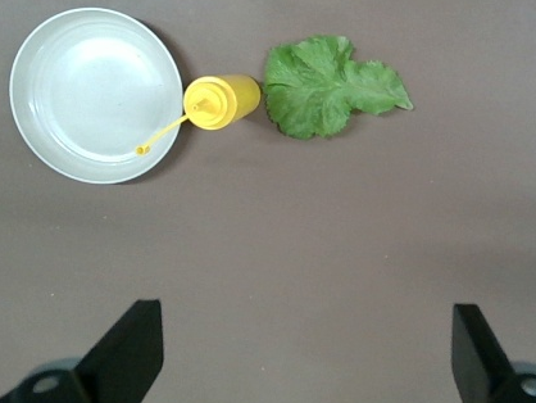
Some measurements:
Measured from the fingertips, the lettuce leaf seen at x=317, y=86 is 41.8 cm away.
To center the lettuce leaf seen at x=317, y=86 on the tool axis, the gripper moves 1.6 cm to the left and 6.7 cm up.
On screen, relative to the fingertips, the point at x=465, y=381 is lower.
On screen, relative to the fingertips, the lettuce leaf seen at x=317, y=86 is higher.
